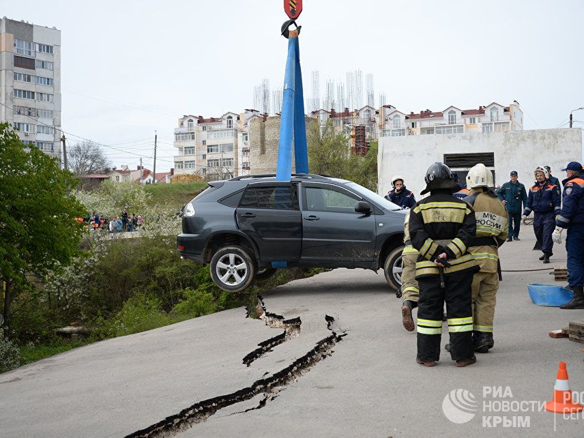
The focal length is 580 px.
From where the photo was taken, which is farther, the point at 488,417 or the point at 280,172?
the point at 280,172

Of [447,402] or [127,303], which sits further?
[127,303]

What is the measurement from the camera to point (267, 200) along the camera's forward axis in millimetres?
10540

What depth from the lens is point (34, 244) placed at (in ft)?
57.5

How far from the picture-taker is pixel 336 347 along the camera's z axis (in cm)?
680

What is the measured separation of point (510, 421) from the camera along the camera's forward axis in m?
4.06

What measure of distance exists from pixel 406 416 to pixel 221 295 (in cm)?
824

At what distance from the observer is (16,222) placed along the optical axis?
16800 millimetres

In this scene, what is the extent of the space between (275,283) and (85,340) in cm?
734

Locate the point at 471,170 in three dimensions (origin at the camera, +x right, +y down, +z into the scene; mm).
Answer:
(2024, -551, 6538)

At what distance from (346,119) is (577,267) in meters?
66.9

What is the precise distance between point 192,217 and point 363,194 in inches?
123

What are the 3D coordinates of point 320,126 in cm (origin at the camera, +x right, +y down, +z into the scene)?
(242, -771, 4831)

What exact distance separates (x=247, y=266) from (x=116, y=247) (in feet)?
29.7

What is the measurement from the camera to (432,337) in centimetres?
554

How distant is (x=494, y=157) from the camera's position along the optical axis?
93.3 feet

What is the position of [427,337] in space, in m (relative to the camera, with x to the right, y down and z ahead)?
(1.30, 1.13, 5.55)

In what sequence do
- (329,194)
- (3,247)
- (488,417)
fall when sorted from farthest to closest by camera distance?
(3,247) > (329,194) > (488,417)

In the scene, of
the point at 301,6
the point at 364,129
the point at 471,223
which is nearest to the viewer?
the point at 471,223

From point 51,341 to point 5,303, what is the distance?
1.78 metres

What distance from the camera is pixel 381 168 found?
1154 inches

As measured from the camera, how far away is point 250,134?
59041mm
